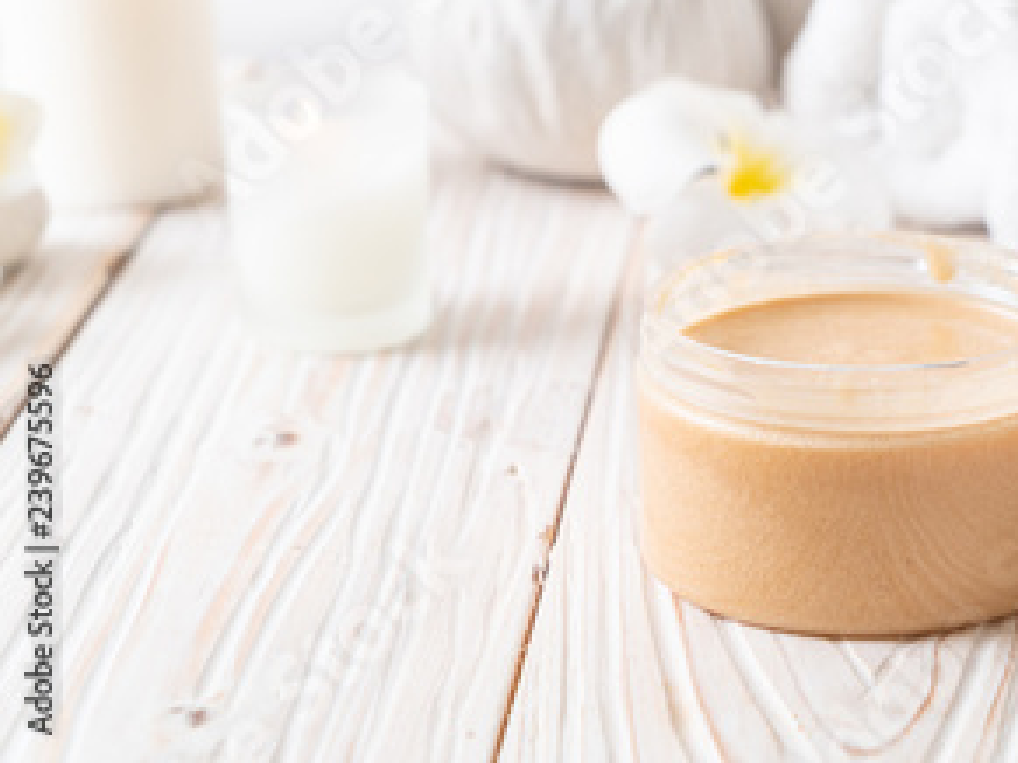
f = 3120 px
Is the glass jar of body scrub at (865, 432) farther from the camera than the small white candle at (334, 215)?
no
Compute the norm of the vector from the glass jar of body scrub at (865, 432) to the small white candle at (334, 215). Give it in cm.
approximately 18.1 cm
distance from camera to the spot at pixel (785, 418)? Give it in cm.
approximately 59.6 cm
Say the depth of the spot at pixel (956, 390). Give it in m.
approximately 0.596 m
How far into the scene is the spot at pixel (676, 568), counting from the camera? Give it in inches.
approximately 24.1 in
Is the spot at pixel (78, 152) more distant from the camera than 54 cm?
yes
